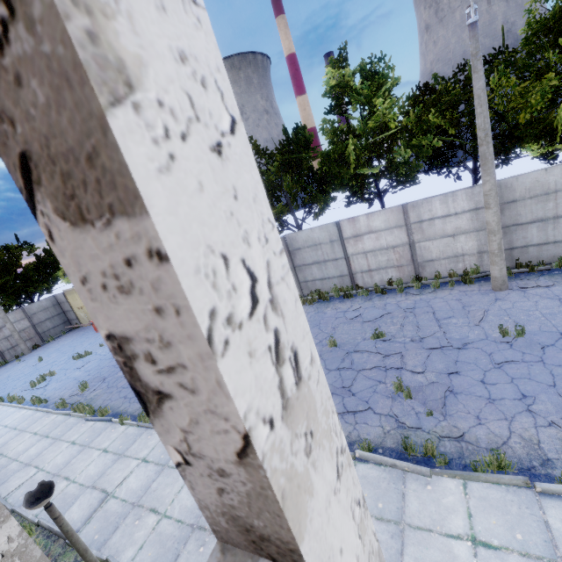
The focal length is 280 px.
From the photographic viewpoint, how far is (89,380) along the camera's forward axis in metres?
14.6

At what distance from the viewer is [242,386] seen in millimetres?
552

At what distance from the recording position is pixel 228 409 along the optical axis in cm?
54

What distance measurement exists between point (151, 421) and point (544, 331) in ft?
34.6

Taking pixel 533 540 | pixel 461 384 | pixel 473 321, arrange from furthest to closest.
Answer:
pixel 473 321 > pixel 461 384 > pixel 533 540

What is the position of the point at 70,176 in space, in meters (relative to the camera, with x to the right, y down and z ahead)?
(-0.35, -0.17, 0.46)

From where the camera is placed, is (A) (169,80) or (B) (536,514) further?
(B) (536,514)

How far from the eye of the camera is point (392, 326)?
1046 cm

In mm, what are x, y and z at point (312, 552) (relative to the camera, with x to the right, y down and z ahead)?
(76, 662, 684)

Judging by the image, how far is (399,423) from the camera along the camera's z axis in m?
6.59

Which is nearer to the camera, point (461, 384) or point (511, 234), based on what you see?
point (461, 384)

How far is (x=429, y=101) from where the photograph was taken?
42.8 feet

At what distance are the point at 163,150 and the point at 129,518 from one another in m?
8.96

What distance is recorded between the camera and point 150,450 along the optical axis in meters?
8.41

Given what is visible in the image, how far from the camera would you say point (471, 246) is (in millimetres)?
11867

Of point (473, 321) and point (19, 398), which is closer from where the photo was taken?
point (473, 321)

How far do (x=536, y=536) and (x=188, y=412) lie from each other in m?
6.35

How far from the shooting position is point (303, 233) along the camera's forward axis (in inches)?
576

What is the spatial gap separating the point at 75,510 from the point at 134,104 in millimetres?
10387

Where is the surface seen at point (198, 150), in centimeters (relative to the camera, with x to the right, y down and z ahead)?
(-16, -25, 54)

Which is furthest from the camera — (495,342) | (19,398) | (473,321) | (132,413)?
(19,398)

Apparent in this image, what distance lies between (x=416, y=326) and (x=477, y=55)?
27.8 ft

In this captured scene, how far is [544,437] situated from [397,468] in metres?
2.81
